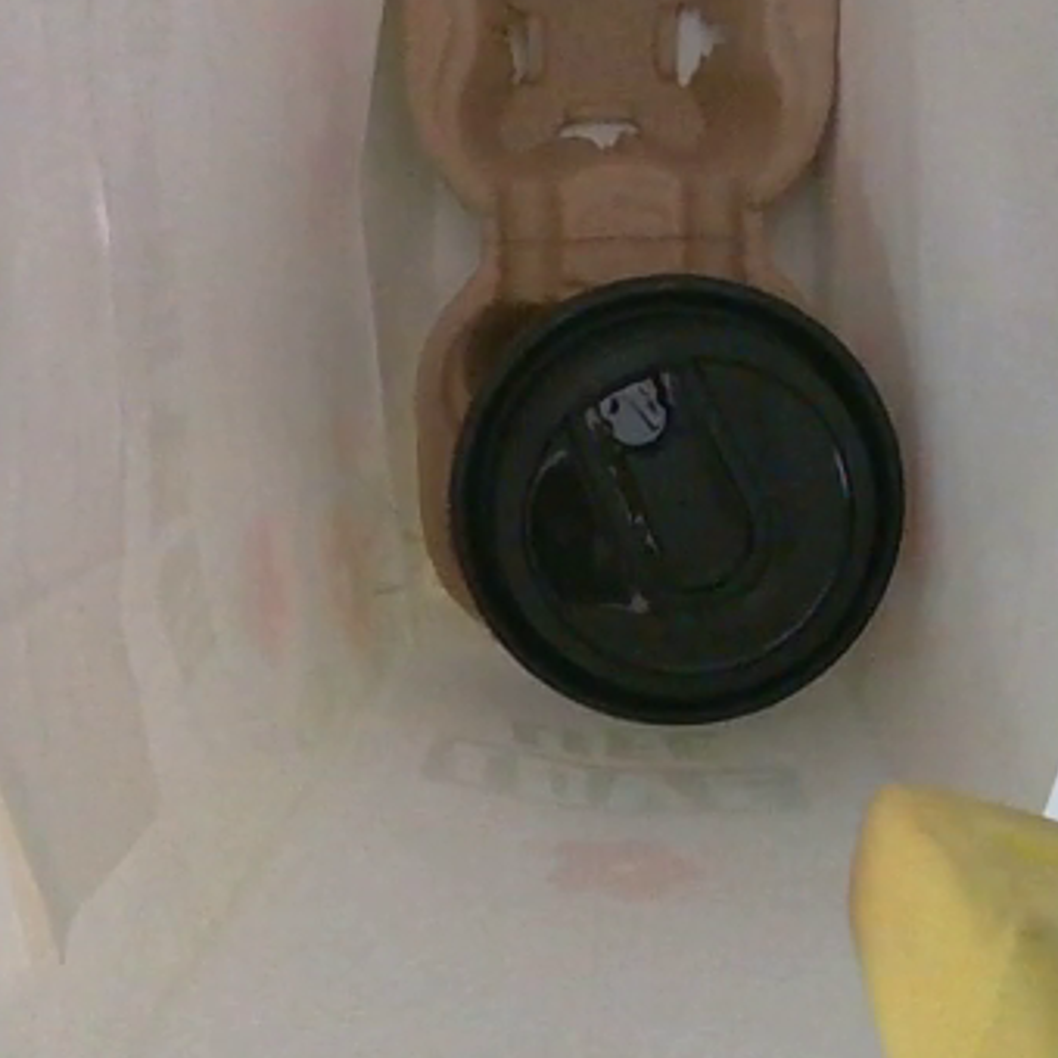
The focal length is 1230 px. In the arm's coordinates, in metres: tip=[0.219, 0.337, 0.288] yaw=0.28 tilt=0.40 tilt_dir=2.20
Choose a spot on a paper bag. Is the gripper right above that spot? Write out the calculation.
Paper bag: at (122, 278)
Going straight down, the gripper lands at: (513, 516)
Gap right in the image: about -0.053 m
Gap up in the image: about 0.043 m
Image right, in the arm's axes = (cos(yaw), sin(yaw)) = (cos(0.28), sin(0.28)) = (0.961, 0.276)
Image up, in the arm's axes = (-sin(yaw), cos(yaw)) = (-0.276, 0.961)
Move = gap right * image right + gap up * image up = -0.053 * (0.961, 0.276) + 0.043 * (-0.276, 0.961) = (-0.063, 0.027) m
Target = tip + move = (0.219, 0.337) + (-0.063, 0.027) = (0.156, 0.364) m
Length of the move = sqrt((-0.063)^2 + 0.027^2) = 0.069 m
Lined up (within 0.02 m)? 0.069 >= 0.02, so no
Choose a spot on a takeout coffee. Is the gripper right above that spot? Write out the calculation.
Takeout coffee: at (676, 499)
Going straight down, the gripper lands at: (513, 516)
Gap right in the image: about 0.029 m
Gap up in the image: about 0.004 m
Image right, in the arm's axes = (cos(yaw), sin(yaw)) = (cos(0.28), sin(0.28)) = (0.961, 0.276)
Image up, in the arm's axes = (-sin(yaw), cos(yaw)) = (-0.276, 0.961)
Move = gap right * image right + gap up * image up = 0.029 * (0.961, 0.276) + 0.004 * (-0.276, 0.961) = (0.027, 0.012) m
Target = tip + move = (0.219, 0.337) + (0.027, 0.012) = (0.246, 0.349) m
Length of the move = sqrt(0.027^2 + 0.012^2) = 0.030 m
Lined up (within 0.02 m)? 0.030 >= 0.02, so no
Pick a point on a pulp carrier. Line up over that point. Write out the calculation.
Pulp carrier: at (614, 1)
Going straight down, the gripper lands at: (513, 516)
Gap right in the image: about 0.019 m
Gap up in the image: about 0.123 m
Image right, in the arm's axes = (cos(yaw), sin(yaw)) = (cos(0.28), sin(0.28)) = (0.961, 0.276)
Image up, in the arm's axes = (-sin(yaw), cos(yaw)) = (-0.276, 0.961)
Move = gap right * image right + gap up * image up = 0.019 * (0.961, 0.276) + 0.123 * (-0.276, 0.961) = (-0.016, 0.123) m
Target = tip + move = (0.219, 0.337) + (-0.016, 0.123) = (0.203, 0.460) m
Length of the move = sqrt((-0.016)^2 + 0.123^2) = 0.124 m
Lined up to begin with (within 0.02 m)? 0.124 >= 0.02, so no
